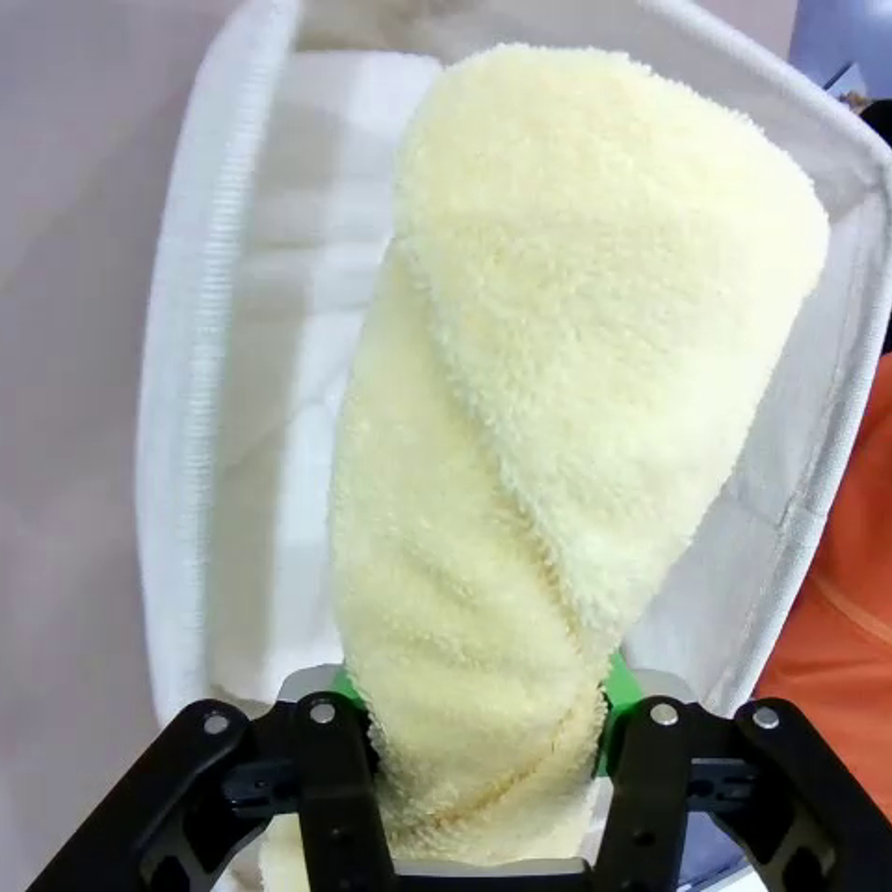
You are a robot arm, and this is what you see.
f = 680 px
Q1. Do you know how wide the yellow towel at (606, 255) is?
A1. 2.3in.

